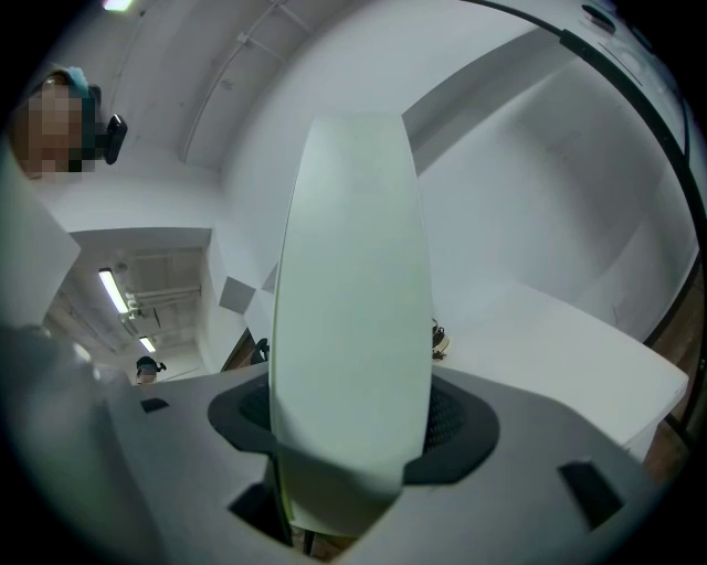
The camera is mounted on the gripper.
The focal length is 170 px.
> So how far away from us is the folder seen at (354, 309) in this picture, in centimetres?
Looks like 7.1 cm.
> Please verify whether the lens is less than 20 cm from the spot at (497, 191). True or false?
False
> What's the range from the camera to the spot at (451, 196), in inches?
It's 21.7 in away.
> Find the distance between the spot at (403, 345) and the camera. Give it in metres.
Around 0.068 m.
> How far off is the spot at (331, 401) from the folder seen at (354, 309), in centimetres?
Around 4.2 cm.
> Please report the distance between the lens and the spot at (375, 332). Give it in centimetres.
Somewhere near 6.9 cm.
